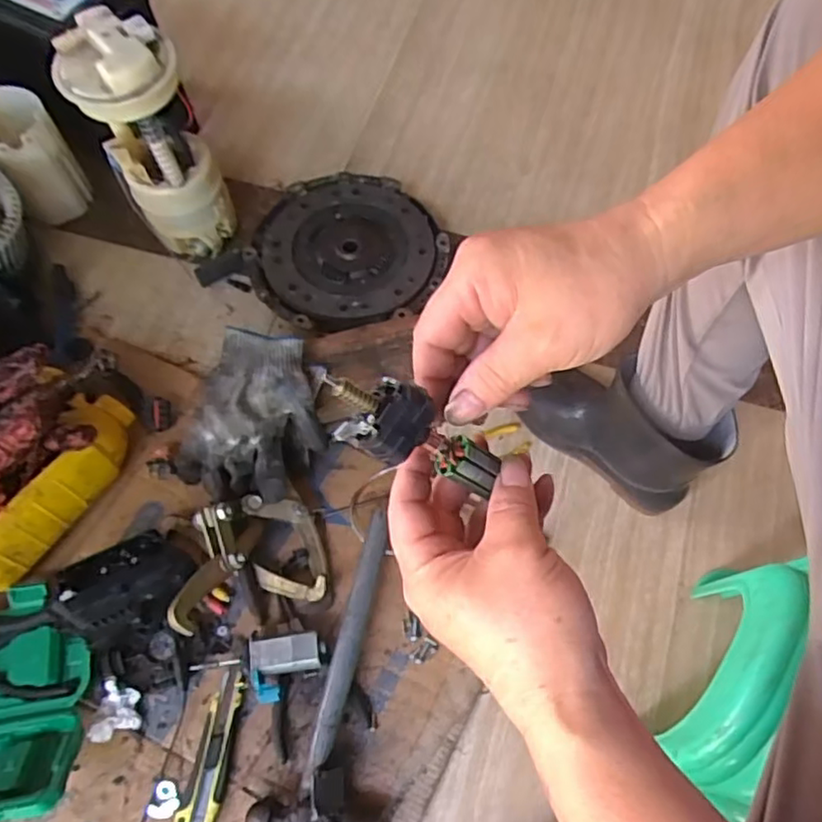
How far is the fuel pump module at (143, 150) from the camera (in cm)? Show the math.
Edge pixels: (78, 13), (227, 243)
Physical size ≈ 32.4 cm
Size in the image = sqrt((227 - 78)^2 + (243 - 13)^2) = 274 px
Focal length ≈ 640 px
Distance = focal length * physical size / size in the image = 640 * 32.4 / 274 = 75.7 cm
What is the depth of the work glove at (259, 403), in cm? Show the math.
Edge pixels: (230, 326), (230, 499)
Physical size ≈ 18.8 cm
Size in the image = 499 - 326 = 173 px
Distance = focal length * physical size / size in the image = 640 * 18.8 / 173 = 69.5 cm
